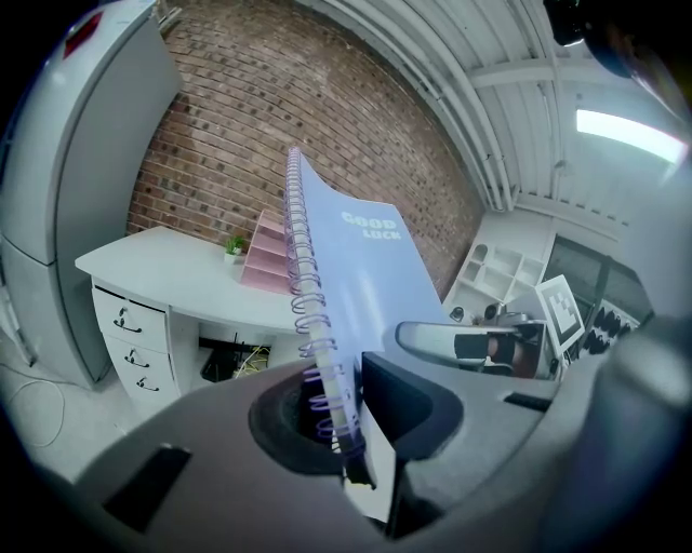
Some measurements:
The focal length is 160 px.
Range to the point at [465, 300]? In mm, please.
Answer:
Estimated at 1977 mm.
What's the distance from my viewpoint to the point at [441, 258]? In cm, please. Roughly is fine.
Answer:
Approximately 186 cm.
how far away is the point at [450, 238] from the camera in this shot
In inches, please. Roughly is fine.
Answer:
I'd say 71 in.
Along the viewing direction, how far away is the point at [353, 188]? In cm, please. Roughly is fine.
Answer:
Roughly 102 cm.
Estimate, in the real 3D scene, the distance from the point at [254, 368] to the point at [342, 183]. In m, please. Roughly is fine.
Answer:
Around 1.37 m.
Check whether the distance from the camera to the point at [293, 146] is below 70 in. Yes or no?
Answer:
Yes
